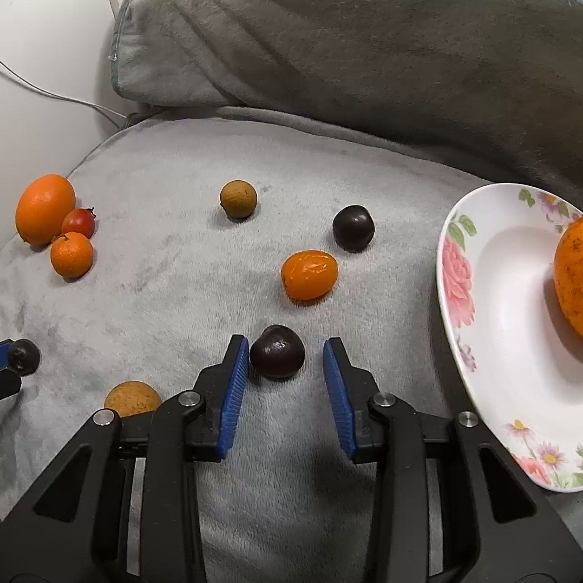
If the true camera distance of the large orange at x=47, y=200 were mistakenly recorded as the distance of the small orange fruit at x=307, y=273, would the recorded value for the small orange fruit at x=307, y=273 be too high or too low?
Too high.
Drawing a vertical divider line midway between the large orange at x=47, y=200 and the small orange fruit at x=307, y=273, which side of it is the large orange at x=47, y=200 on, left or right?
Left.
Which statement about distance from the camera is false: the large orange at x=47, y=200 is nearer or the dark purple round fruit at x=276, y=353 is nearer?
The large orange is nearer.
If a visual-servo error is the large orange at x=47, y=200's pixel position minus the small orange fruit at x=307, y=273's, does the x part of that error point left or right?
Left.
Which of the large orange at x=47, y=200 or the dark purple round fruit at x=276, y=353 has the larger y coordinate if y increases downward in the image?
The dark purple round fruit.
